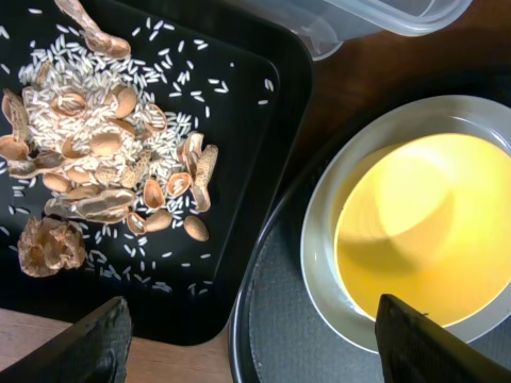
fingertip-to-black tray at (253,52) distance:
16.0cm
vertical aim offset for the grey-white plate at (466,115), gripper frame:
Up 1.9cm
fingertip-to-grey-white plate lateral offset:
Right 13.8cm
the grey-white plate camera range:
22.5cm
